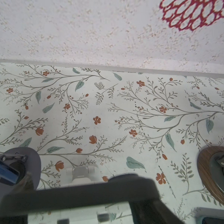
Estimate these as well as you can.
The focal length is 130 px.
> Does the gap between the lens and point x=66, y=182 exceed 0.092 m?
Yes.
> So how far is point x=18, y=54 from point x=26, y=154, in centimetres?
27.2 cm.
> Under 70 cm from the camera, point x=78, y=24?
Yes.
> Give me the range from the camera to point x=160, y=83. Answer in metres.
0.343 m.
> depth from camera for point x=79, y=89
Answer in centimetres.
28.7 cm.
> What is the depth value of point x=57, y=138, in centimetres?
22.3 cm.
